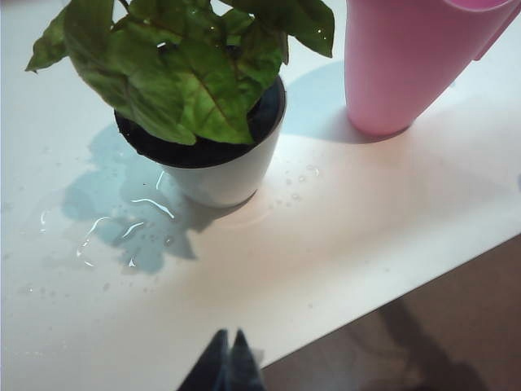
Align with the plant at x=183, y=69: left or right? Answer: left
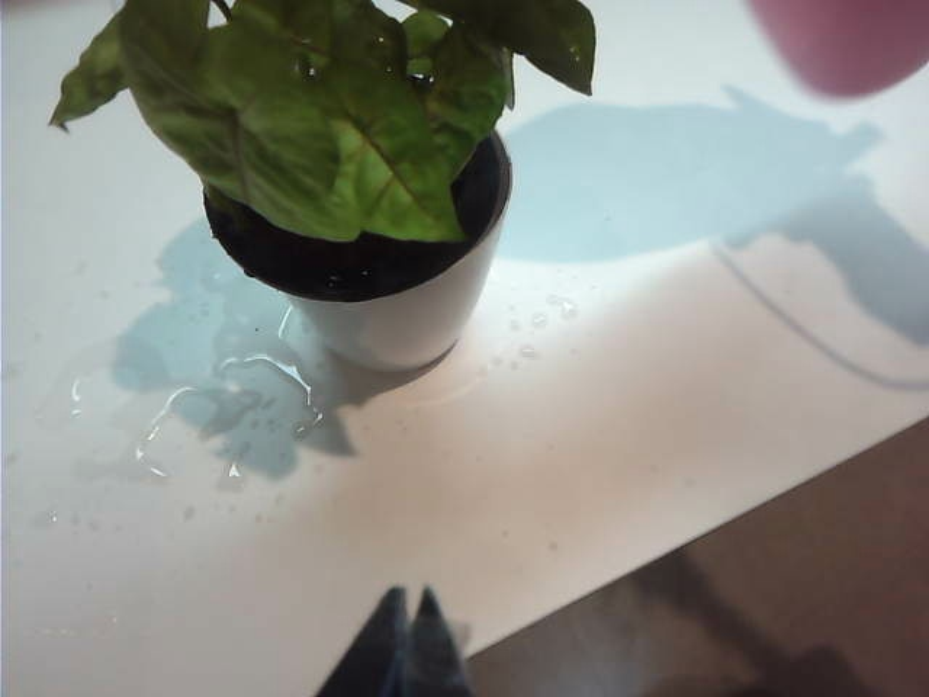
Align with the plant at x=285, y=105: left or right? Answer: left
